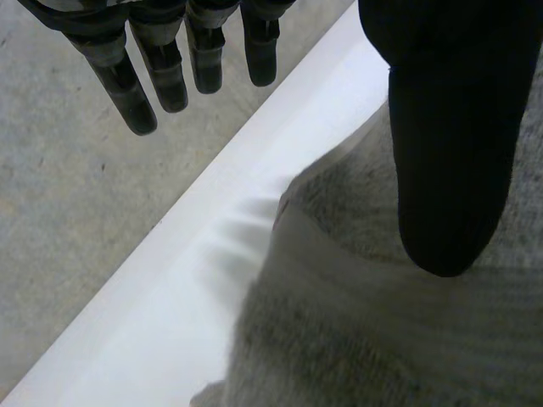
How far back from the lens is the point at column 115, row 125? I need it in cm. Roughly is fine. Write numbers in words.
forty-three centimetres
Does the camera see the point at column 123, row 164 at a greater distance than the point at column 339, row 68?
yes
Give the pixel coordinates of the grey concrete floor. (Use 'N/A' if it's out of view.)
column 68, row 211
